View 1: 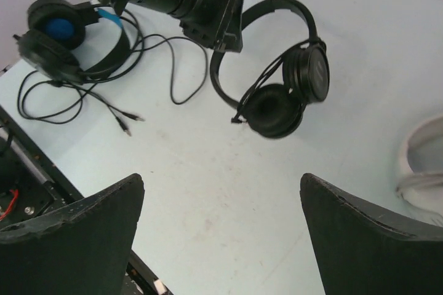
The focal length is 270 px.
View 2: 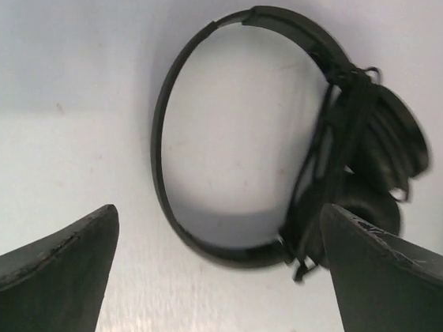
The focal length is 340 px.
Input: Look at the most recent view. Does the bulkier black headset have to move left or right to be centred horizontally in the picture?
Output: left
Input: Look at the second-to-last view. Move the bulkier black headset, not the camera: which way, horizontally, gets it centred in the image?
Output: right
